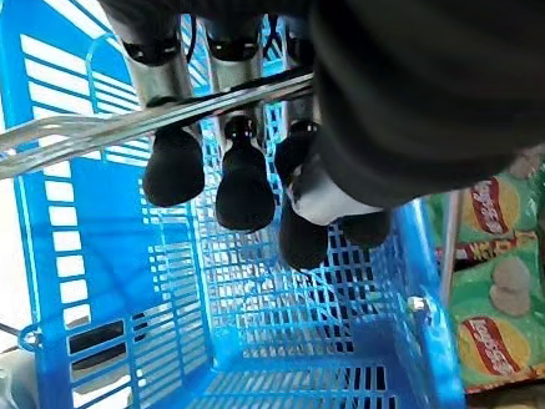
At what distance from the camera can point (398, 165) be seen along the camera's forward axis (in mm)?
71

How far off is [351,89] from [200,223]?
15.72 inches

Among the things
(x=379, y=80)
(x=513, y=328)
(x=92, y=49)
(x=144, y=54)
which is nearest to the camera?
(x=379, y=80)

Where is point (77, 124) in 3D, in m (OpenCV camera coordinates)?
(-0.060, -0.025, 0.117)

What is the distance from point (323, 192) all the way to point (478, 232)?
41.9cm

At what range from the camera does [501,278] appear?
437 millimetres

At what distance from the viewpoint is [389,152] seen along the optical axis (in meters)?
0.07

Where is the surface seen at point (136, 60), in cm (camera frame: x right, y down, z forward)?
(-3.8, -4.0, 11.0)

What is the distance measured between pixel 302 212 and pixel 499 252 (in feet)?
1.35

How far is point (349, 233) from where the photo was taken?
0.14m

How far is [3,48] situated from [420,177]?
0.27 m

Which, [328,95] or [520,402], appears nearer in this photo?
[328,95]

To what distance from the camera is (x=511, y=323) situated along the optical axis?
42.8 cm

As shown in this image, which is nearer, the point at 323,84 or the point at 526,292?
the point at 323,84

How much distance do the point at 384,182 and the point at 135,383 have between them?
291 mm

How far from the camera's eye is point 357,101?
0.07m

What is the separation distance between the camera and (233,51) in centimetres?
13.3

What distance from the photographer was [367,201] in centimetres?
8.7

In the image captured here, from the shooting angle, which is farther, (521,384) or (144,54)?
(521,384)

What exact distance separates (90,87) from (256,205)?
0.24 metres

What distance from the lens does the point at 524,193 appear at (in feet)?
1.46

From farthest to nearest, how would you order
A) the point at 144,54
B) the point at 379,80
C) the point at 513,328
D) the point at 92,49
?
1. the point at 513,328
2. the point at 92,49
3. the point at 144,54
4. the point at 379,80

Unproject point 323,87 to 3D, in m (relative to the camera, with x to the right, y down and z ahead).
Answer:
(0.009, -0.020, 0.072)
